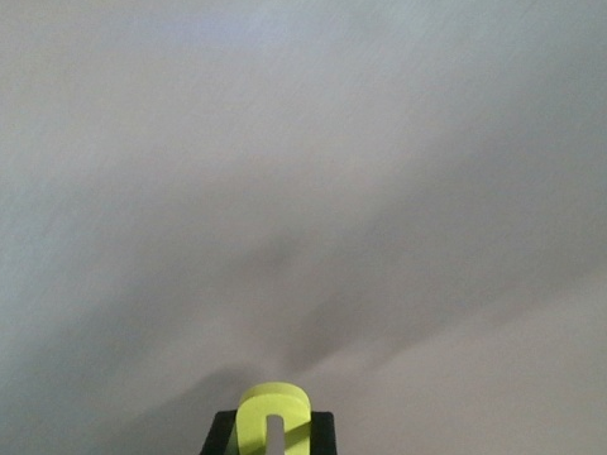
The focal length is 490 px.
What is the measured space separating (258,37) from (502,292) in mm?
137

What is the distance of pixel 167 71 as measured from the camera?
169mm

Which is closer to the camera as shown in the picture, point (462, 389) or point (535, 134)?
point (535, 134)

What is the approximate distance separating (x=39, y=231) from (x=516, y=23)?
0.611ft

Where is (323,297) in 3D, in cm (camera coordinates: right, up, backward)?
(0.8, -2.8, -19.3)

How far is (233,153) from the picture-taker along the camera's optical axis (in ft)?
0.581

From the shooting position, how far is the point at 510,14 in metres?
0.176

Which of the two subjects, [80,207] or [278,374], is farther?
[278,374]

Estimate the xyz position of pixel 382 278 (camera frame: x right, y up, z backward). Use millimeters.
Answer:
(31, -20, -193)

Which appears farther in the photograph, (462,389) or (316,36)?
(462,389)

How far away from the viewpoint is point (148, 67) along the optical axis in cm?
16.8

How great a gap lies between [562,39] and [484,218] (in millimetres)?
69

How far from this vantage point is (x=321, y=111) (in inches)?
6.97

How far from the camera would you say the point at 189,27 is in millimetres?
167

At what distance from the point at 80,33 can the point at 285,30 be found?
6.7 centimetres

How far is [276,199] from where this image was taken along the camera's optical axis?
18.2 cm

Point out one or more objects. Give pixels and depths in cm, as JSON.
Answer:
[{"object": "yellow lower-case letter", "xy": [275, 403], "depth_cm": 14.2}]

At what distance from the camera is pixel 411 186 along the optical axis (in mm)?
186
